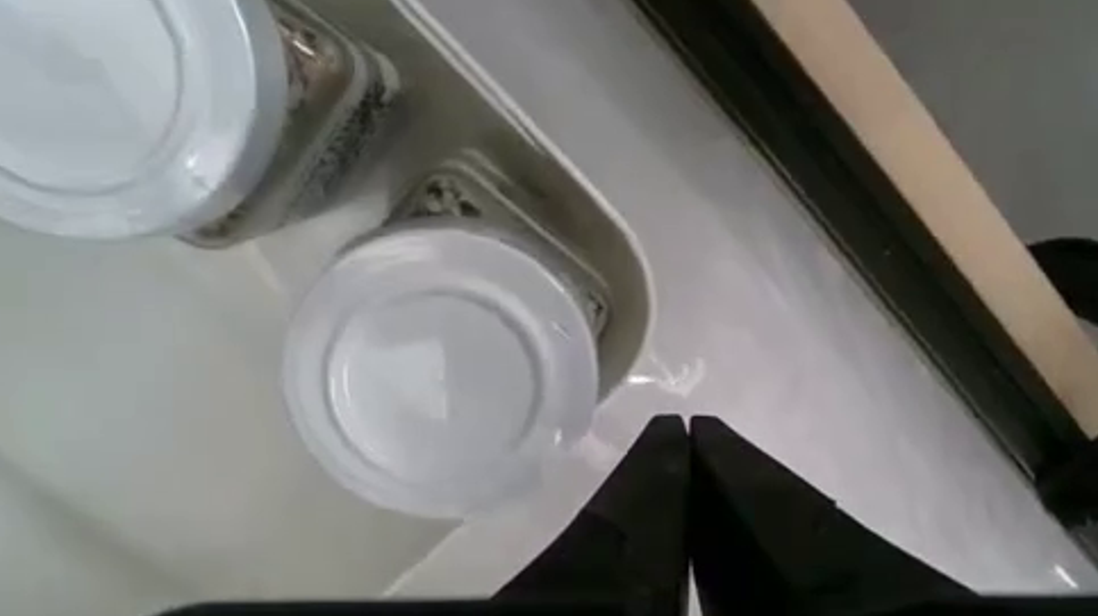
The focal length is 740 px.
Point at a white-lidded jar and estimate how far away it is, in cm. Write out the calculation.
Pixel: (451, 317)
Opposite edges: (346, 251), (545, 460)
Apparent size = √((545 - 346)² + (460 - 251)²) = 289 px
Actual size ≈ 4.1 cm
Depth = focal length · actual size / apparent size = 740 · 4.1 / 289 = 10.5 cm
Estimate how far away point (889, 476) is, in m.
0.25
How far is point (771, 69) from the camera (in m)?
0.20
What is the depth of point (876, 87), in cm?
20.4
